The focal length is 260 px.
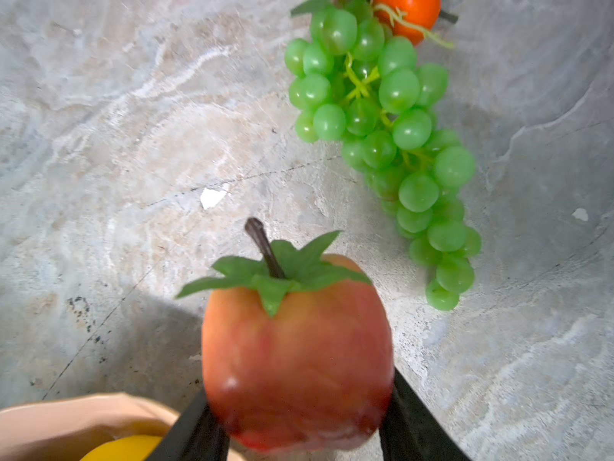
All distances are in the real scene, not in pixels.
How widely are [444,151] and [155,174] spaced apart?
203mm

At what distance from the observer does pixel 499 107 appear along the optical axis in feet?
0.56

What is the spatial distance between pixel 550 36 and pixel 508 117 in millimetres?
57

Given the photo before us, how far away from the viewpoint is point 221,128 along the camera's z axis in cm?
19.9

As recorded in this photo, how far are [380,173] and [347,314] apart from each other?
9.8cm

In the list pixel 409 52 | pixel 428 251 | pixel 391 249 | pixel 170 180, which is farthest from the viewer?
pixel 170 180

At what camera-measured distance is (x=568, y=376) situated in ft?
0.53

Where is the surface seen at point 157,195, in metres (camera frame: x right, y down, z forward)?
(-0.119, -0.026, 0.204)

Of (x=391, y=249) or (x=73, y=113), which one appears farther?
(x=73, y=113)

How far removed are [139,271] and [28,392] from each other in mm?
135

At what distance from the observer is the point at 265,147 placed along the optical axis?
0.634 ft

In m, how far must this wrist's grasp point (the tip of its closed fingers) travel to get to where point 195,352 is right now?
0.13

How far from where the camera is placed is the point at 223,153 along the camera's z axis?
0.649 feet

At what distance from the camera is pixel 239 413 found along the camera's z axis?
2.49 inches

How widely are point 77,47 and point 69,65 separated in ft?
0.06

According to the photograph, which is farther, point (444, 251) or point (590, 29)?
point (590, 29)

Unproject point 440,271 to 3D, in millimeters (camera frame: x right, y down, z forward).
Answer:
(75, 21, 147)

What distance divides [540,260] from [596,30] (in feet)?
0.47

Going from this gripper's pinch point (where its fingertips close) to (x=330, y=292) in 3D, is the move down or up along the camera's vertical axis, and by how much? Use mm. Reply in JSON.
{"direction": "up", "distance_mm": 34}

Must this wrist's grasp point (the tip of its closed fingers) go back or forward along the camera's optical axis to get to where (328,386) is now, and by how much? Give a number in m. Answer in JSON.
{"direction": "back", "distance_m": 0.035}

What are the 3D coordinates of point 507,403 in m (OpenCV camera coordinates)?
(0.125, 0.101, 0.164)

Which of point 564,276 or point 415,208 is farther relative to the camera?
point 564,276

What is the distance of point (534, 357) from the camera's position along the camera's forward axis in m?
0.16

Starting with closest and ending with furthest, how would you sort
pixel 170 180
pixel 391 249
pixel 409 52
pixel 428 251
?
pixel 409 52, pixel 428 251, pixel 391 249, pixel 170 180

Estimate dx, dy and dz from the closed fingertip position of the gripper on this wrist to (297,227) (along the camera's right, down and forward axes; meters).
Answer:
(-0.004, -0.051, 0.092)

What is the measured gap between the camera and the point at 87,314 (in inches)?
8.17

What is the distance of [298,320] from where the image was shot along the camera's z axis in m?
0.06
